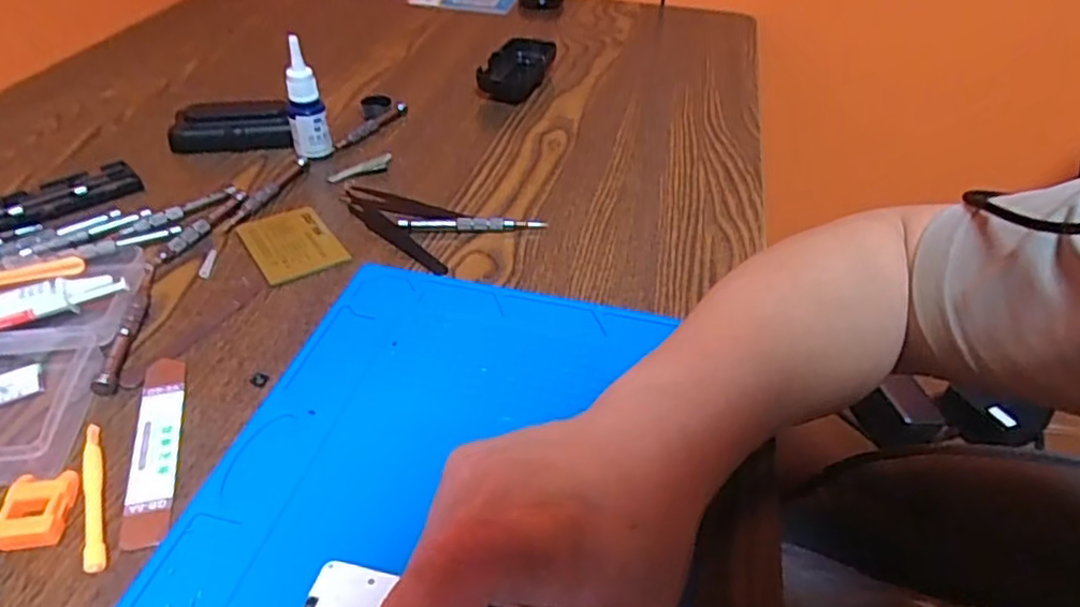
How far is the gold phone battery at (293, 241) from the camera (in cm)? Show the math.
Edges: (236, 228), (351, 257)
Actual size parallel to the image plane ≈ 8.2 cm
Apparent size = √((351 - 236)² + (257 - 228)²) = 119 px
Focal length ≈ 690 px
Distance from the camera = focal length · actual size / apparent size = 690 · 8.2 / 119 = 47.5 cm
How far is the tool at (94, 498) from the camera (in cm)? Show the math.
Edges: (93, 423), (95, 573)
Actual size parallel to the image plane ≈ 7.0 cm
Apparent size = √((95 - 93)² + (573 - 423)²) = 150 px
Distance from the camera = focal length · actual size / apparent size = 690 · 7.0 / 150 = 32.2 cm
